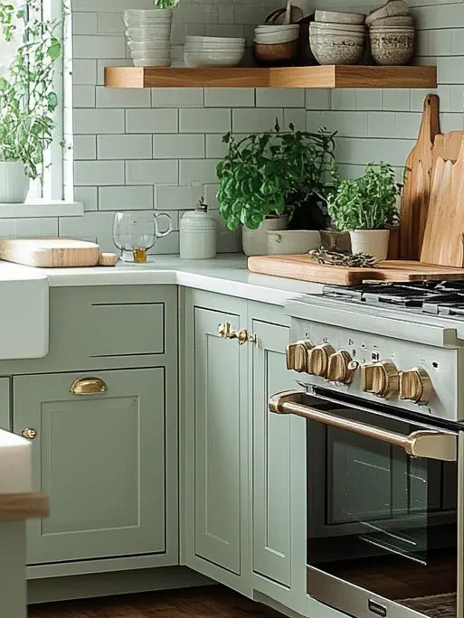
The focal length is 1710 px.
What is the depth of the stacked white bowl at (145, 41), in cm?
545.7
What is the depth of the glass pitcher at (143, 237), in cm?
534.8
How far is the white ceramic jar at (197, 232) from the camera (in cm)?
553.9
